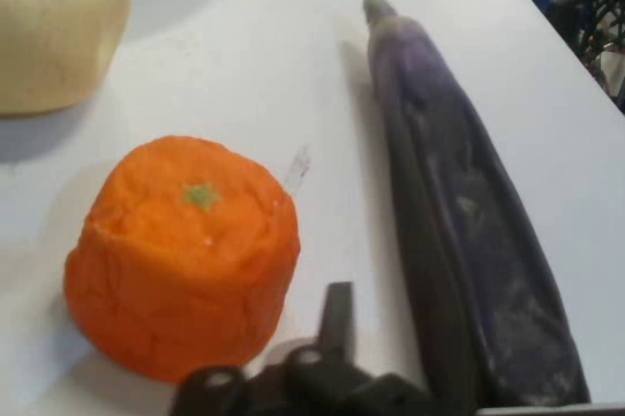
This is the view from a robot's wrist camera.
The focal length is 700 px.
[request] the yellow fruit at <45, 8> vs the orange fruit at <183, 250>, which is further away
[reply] yellow fruit
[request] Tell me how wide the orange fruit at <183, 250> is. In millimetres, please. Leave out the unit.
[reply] 58
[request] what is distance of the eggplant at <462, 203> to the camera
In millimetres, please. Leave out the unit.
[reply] 245
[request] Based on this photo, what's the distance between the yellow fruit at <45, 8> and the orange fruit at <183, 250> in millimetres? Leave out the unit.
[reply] 88
